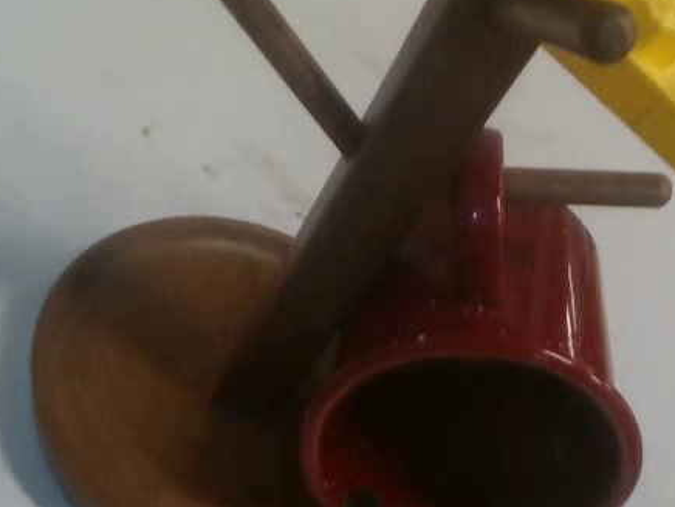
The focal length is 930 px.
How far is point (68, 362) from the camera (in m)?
0.302
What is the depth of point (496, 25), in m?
0.199
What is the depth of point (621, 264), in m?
0.506
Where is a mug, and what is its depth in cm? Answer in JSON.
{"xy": [536, 334], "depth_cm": 24.3}
